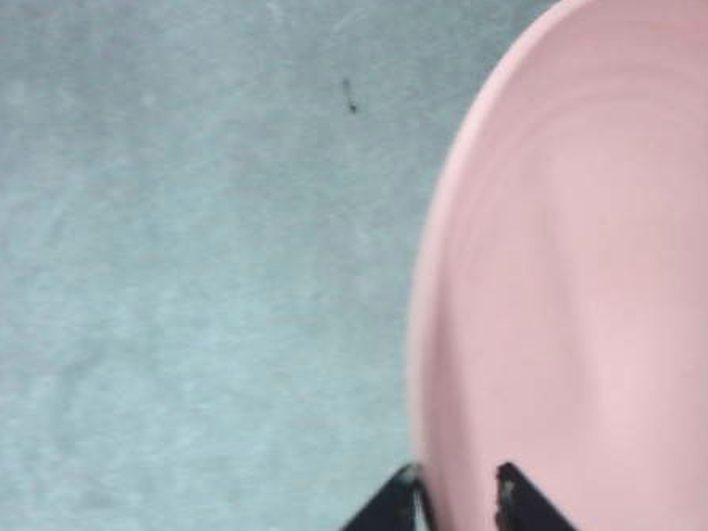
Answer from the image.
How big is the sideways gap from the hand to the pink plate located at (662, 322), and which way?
51 mm right, approximately.

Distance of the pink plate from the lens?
Its depth is about 185 mm.

